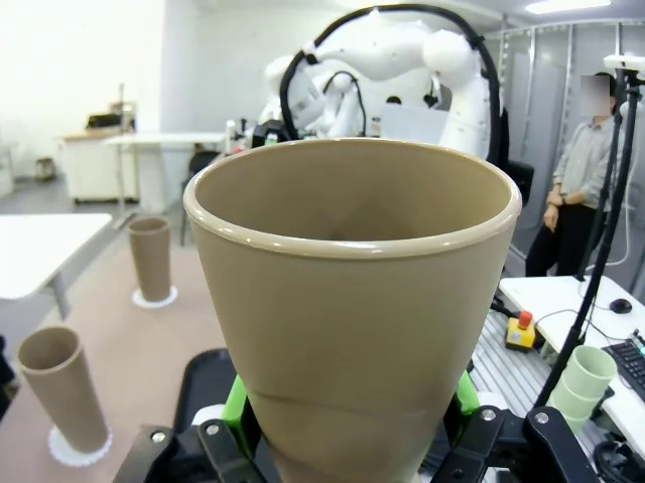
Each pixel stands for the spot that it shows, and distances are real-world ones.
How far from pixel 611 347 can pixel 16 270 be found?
1619 mm

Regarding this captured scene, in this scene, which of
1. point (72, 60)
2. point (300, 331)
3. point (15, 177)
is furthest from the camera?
point (15, 177)

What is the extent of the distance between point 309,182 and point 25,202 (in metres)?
5.03

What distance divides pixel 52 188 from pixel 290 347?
5.47 meters

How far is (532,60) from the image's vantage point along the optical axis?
2747 mm

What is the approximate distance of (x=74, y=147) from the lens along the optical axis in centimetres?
337.8

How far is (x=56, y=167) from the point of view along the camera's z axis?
14.219 ft

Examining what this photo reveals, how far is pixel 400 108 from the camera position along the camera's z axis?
221.3cm

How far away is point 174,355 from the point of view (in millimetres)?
560

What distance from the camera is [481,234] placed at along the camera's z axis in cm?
6.0

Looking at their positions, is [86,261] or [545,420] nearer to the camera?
[545,420]

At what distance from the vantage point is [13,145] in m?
3.87

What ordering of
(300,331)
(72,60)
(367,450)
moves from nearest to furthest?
1. (300,331)
2. (367,450)
3. (72,60)

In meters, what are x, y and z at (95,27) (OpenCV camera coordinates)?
(-2.909, -2.805, 3.416)

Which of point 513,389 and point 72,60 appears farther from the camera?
point 72,60

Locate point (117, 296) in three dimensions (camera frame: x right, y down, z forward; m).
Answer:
(-0.440, 0.106, 0.696)

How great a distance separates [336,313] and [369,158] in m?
0.07

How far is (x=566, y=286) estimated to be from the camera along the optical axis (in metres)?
1.06

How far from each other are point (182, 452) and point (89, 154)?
4386 millimetres

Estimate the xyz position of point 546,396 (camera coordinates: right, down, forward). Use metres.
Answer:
(0.393, 0.264, 0.522)

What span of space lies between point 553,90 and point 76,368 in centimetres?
356.8

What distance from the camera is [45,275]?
0.74 m

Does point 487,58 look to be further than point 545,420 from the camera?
Yes
